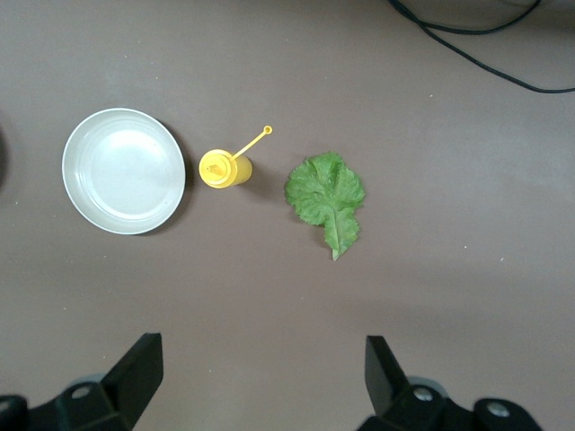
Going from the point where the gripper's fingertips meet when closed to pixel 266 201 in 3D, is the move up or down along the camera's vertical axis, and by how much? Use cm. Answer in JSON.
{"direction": "up", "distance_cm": 8.5}

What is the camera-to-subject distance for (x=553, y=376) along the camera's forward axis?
589 mm

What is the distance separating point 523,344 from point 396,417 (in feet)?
2.079

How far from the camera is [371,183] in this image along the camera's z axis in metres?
0.560

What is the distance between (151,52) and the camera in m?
0.544

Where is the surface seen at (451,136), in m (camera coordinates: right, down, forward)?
(0.255, -0.126, 0.544)

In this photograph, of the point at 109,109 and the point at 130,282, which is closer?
the point at 109,109

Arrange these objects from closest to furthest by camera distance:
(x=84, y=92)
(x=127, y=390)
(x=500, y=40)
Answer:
(x=127, y=390) → (x=500, y=40) → (x=84, y=92)

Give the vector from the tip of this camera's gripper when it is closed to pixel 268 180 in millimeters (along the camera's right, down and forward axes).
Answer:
(-24, -119, 401)

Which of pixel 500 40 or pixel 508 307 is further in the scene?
pixel 508 307

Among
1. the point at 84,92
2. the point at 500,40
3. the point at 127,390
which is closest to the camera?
the point at 127,390

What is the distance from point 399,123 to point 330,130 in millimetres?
109

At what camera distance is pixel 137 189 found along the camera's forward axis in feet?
1.865

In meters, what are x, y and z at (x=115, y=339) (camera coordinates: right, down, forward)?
(-0.309, 0.218, 0.611)

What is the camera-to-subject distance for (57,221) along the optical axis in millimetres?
587

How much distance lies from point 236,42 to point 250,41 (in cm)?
2.1

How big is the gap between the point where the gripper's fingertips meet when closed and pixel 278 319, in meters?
0.446

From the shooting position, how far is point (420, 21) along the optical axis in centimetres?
52.1

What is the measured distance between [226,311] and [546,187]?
560 mm

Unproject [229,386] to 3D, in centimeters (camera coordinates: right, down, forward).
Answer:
(-10.7, 30.2, 61.5)

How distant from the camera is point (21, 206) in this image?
0.586 meters

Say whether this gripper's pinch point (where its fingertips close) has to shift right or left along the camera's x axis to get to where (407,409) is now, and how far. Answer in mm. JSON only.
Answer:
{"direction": "right", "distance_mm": 44}

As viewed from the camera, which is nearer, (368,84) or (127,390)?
(127,390)

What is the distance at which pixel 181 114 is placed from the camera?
1.820 ft

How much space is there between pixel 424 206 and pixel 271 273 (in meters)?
0.273

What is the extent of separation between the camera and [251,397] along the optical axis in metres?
0.617

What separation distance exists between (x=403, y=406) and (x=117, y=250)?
0.589m
